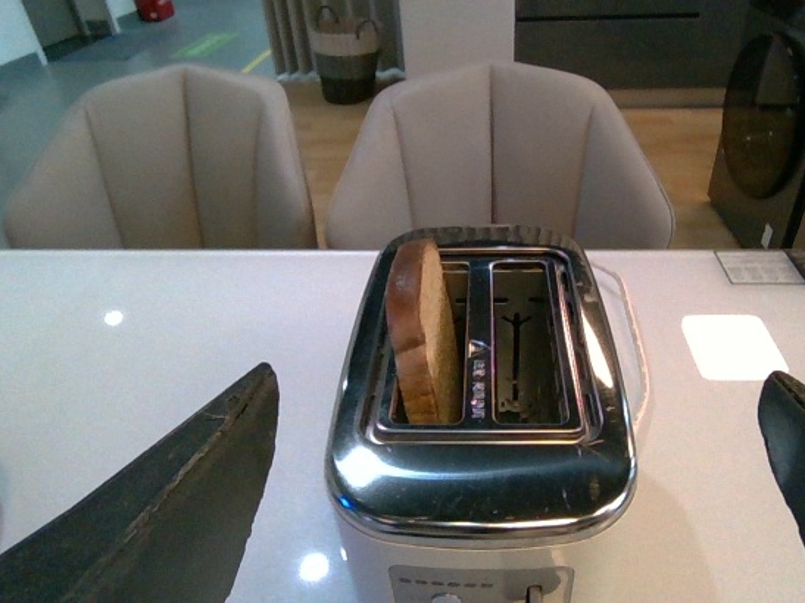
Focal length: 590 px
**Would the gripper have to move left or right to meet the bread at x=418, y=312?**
Left.

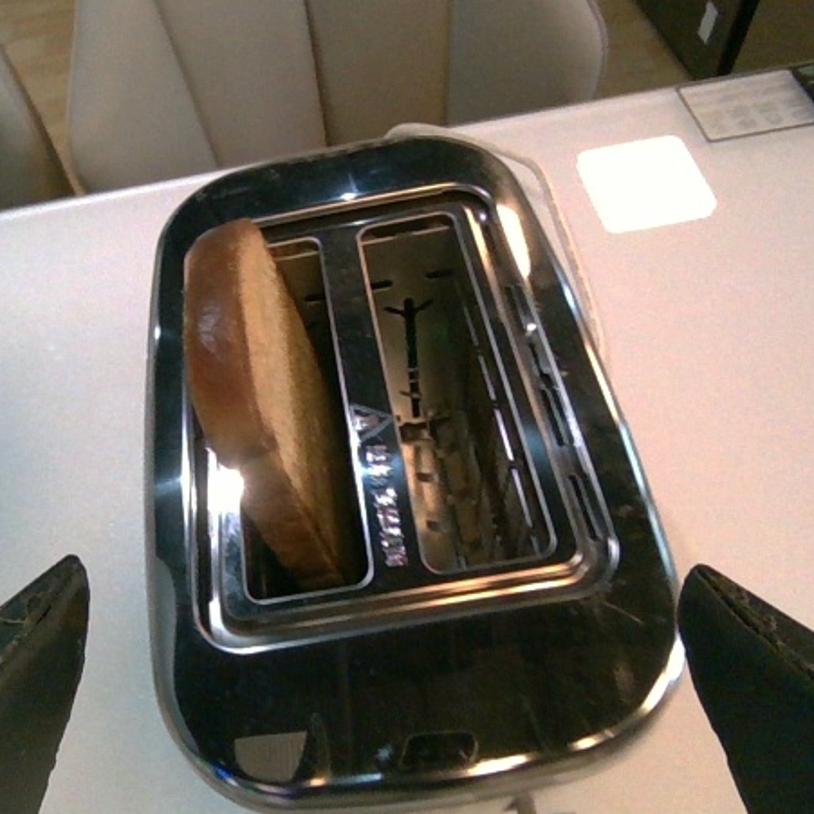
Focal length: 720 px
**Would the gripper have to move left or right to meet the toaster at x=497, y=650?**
Right.

